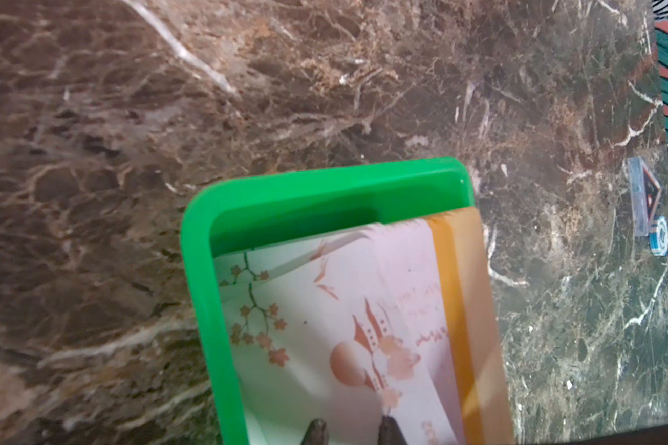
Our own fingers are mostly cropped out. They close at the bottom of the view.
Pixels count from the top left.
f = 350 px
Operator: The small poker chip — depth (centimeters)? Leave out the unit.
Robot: 36.4
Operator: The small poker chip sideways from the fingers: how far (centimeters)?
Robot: 33.4 to the right
